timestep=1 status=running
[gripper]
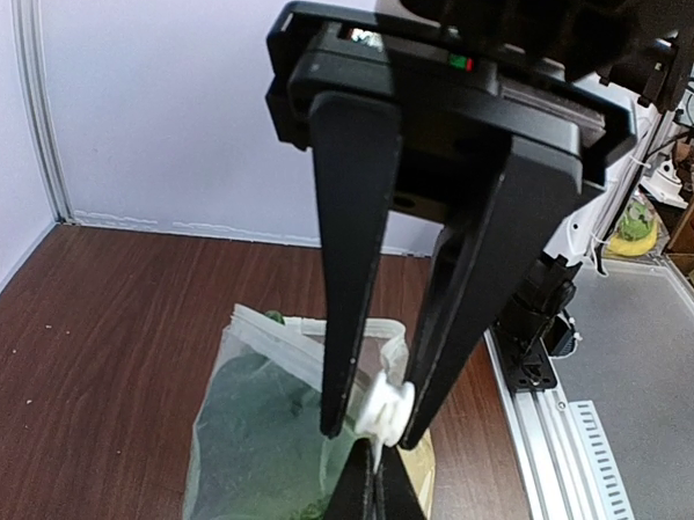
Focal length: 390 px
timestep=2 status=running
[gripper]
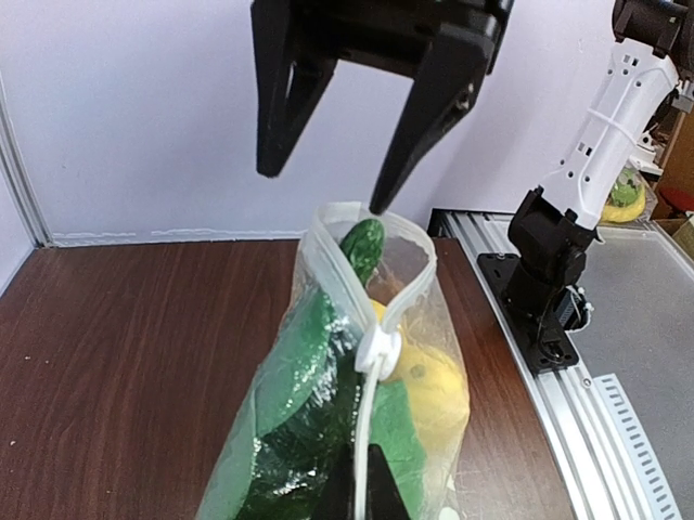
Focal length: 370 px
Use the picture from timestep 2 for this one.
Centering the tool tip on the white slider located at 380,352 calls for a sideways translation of 0.6 centimeters to the right.
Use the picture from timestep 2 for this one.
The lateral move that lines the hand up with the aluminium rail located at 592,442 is 23.8 centimeters to the right.
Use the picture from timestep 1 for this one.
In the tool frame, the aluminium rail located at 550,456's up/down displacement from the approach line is 26.5 centimeters down.
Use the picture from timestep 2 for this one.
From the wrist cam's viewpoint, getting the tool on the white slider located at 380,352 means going up.
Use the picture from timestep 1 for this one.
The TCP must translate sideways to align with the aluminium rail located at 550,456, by 19.6 centimeters to the right.
